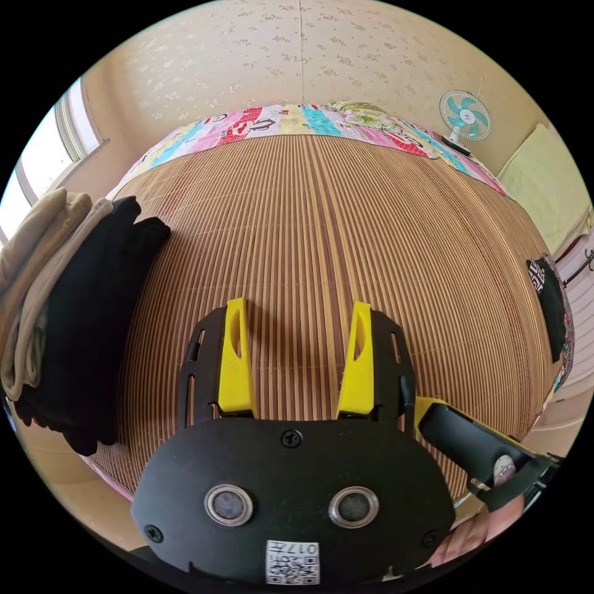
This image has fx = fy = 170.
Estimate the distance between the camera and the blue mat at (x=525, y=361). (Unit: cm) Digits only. No blue mat in view.
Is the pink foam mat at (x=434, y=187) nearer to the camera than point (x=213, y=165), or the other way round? Not in frame.
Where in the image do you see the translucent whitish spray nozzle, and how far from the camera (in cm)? Translucent whitish spray nozzle not found.
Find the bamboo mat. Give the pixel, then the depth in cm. (x=322, y=235), 22.2 centimeters
